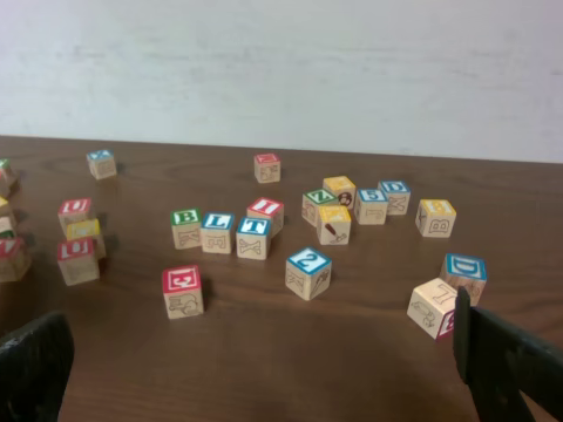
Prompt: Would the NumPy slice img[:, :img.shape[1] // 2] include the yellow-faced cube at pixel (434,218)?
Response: no

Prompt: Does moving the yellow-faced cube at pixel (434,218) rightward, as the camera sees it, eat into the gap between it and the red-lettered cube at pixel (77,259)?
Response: no

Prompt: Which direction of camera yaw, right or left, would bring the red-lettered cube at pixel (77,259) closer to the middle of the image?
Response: left

